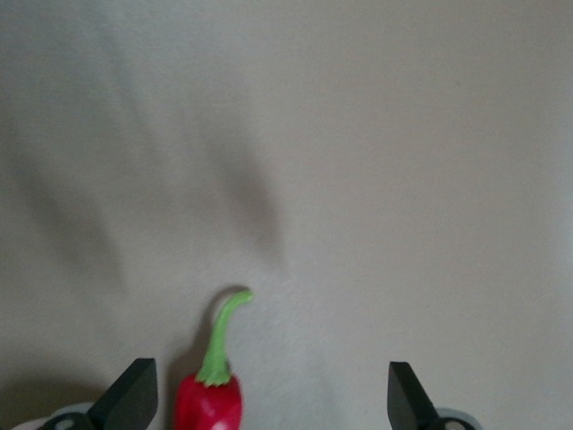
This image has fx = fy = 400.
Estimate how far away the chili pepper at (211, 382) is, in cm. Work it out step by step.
True span ≈ 2.9 cm
Edge pixels: (182, 380), (239, 384)
Span in the image = √((239 - 182)² + (384 - 380)²) = 57 px
Distance from the camera = focal length × true span / span in the image = 400 × 2.9 / 57 = 20.4 cm
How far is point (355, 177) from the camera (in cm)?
23.2
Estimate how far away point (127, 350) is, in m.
0.208
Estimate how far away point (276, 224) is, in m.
0.222
